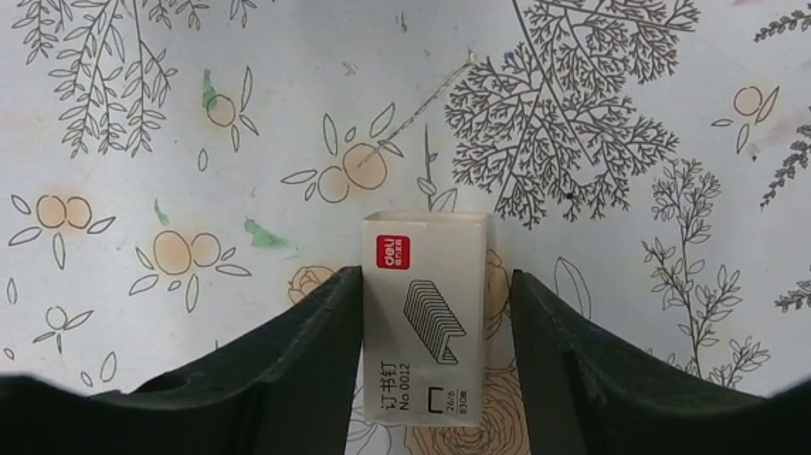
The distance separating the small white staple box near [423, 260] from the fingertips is 1.6 cm.
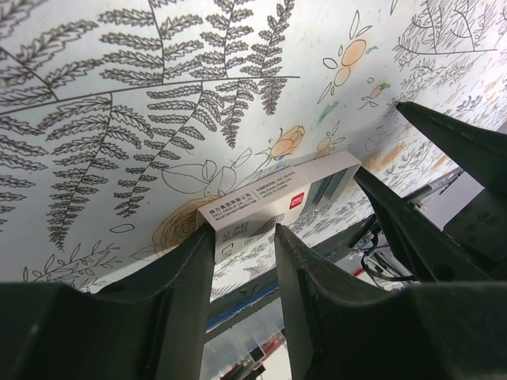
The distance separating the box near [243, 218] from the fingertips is 1.8 cm.
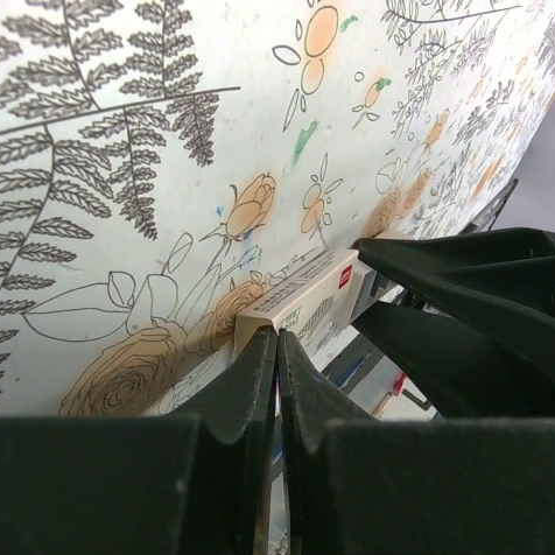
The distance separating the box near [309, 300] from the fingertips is 1.8 cm.
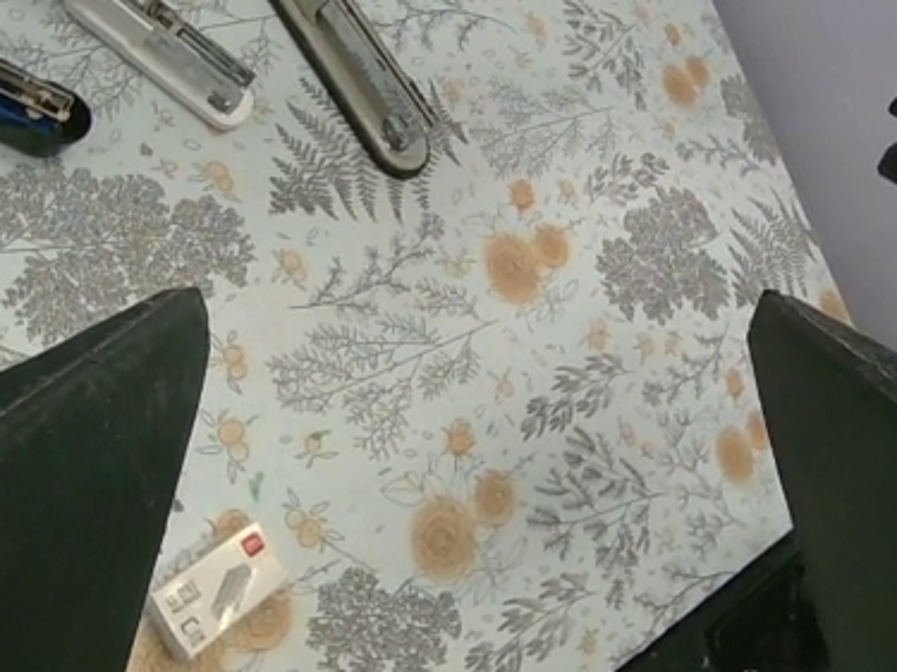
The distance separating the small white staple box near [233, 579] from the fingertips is 30.3 cm.
